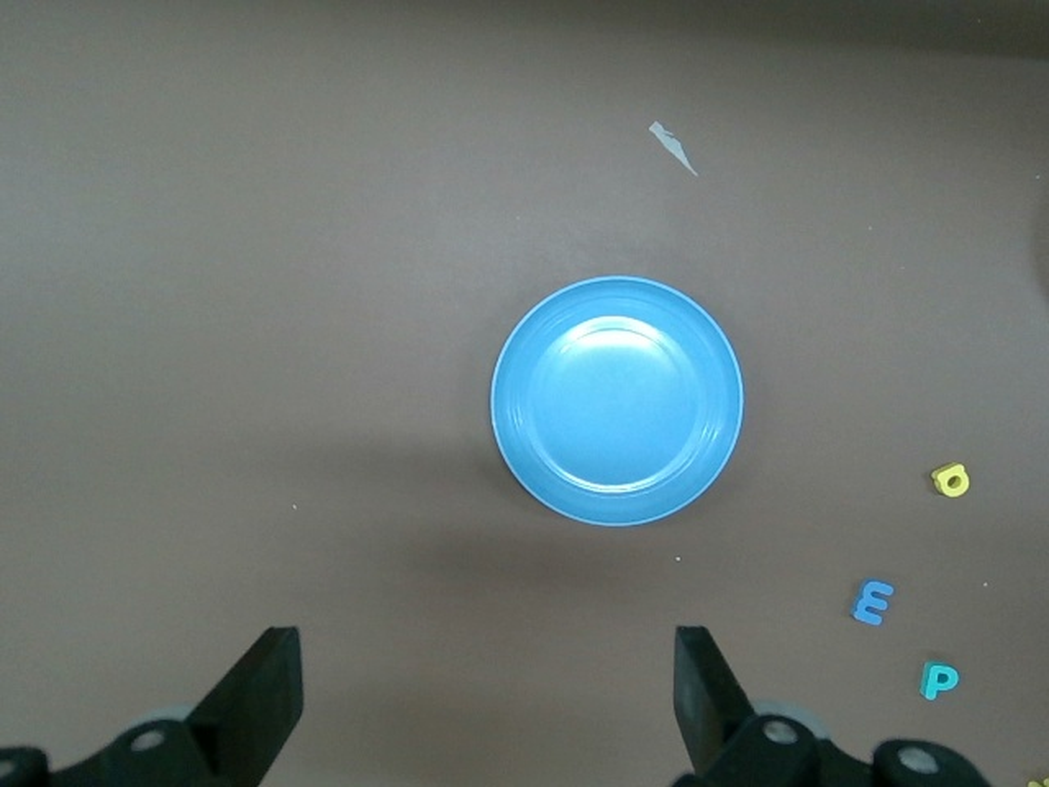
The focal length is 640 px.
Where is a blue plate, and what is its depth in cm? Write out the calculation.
Location: (617, 384)
Edges: (492, 401), (743, 401)
Size in pixels = 743 - 492 = 251 px
True size ≈ 19.8 cm
Distance = focal length × true size / size in pixels = 640 × 19.8 / 251 = 50.5 cm
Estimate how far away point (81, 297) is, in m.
0.521
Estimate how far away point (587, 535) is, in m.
0.535
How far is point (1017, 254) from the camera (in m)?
0.510
